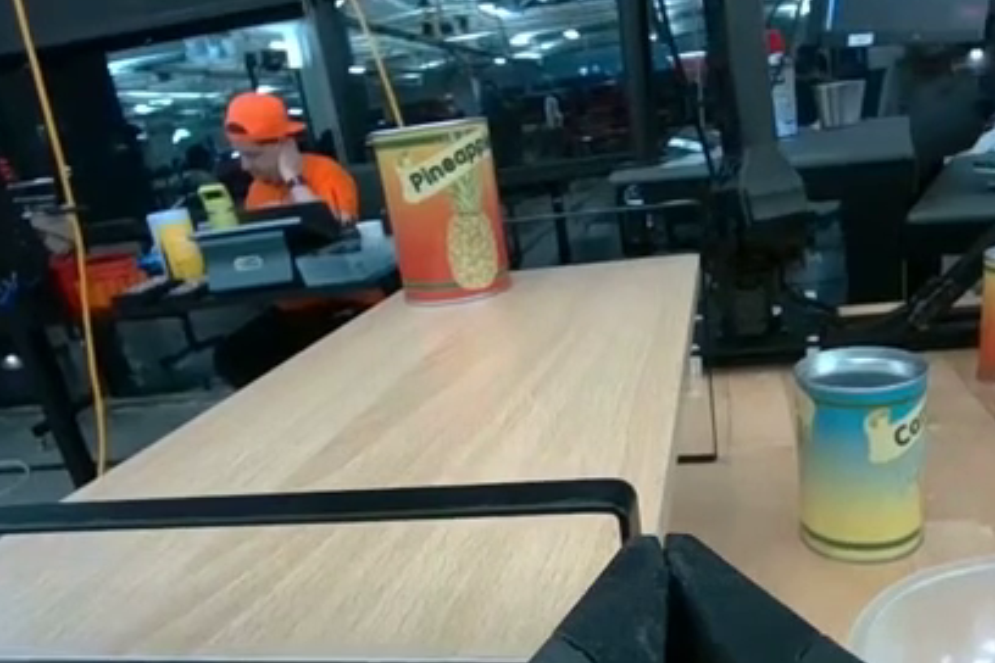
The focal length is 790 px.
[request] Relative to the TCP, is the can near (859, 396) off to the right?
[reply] yes
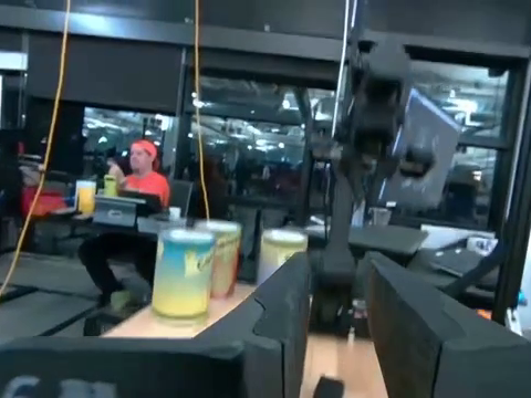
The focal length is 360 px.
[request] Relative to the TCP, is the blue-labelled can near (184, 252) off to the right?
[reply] no
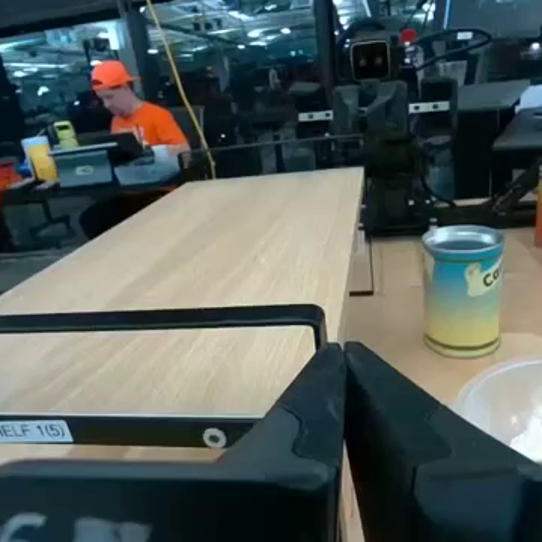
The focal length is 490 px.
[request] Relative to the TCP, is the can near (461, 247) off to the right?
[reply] yes
